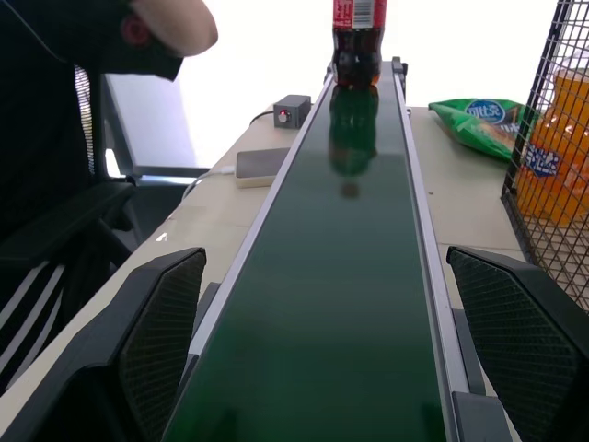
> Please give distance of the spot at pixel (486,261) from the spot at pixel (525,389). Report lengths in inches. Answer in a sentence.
Going straight from the spot at pixel (486,261) to the spot at pixel (525,389) covers 1.1 inches.
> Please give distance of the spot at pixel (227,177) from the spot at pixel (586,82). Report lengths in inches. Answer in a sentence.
Going straight from the spot at pixel (227,177) to the spot at pixel (586,82) covers 13.8 inches.
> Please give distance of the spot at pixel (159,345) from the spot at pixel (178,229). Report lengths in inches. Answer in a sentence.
Going straight from the spot at pixel (159,345) to the spot at pixel (178,229) covers 12.1 inches.
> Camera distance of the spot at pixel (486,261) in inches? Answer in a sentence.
The depth at the spot at pixel (486,261) is 3.3 inches.
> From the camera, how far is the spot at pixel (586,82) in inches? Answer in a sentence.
The depth of the spot at pixel (586,82) is 9.8 inches.
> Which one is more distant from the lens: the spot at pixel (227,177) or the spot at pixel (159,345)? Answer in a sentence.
Between the spot at pixel (227,177) and the spot at pixel (159,345), the greater distance from the camera belongs to the spot at pixel (227,177).
